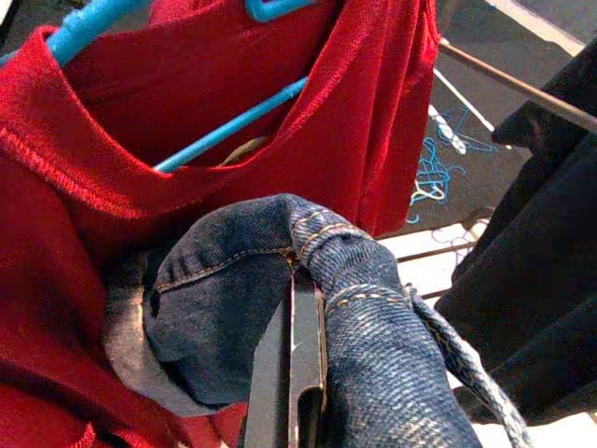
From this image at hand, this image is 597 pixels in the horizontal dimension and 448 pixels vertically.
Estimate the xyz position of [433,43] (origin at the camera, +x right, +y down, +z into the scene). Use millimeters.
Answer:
(104, -145, 306)

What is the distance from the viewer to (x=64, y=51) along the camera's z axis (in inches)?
4.84

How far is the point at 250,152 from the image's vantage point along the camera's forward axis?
0.213 meters

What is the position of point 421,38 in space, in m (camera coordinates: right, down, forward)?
(0.089, -0.141, 0.288)

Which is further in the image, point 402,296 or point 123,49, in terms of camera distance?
point 123,49

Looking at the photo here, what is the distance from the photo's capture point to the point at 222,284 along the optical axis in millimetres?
155

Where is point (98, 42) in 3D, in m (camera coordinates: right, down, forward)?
(-0.070, -0.063, 0.131)

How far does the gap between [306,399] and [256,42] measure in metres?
0.160

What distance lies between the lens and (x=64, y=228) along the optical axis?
15.6 cm

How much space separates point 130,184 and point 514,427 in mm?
151

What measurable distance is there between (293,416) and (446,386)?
29mm

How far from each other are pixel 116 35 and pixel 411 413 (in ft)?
0.485

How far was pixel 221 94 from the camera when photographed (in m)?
0.183

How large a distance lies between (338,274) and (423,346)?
0.084 feet

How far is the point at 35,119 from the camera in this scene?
0.123 m

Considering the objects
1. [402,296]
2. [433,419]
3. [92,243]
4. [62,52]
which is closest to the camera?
[433,419]

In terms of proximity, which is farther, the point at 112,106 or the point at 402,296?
the point at 112,106

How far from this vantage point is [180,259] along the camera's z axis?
0.163m

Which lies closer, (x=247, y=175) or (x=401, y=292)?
(x=401, y=292)

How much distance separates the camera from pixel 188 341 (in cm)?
17.0

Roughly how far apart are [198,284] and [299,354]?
0.095 metres

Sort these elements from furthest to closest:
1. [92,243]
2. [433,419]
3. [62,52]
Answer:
[92,243]
[62,52]
[433,419]

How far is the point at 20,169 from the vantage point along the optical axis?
12.8cm
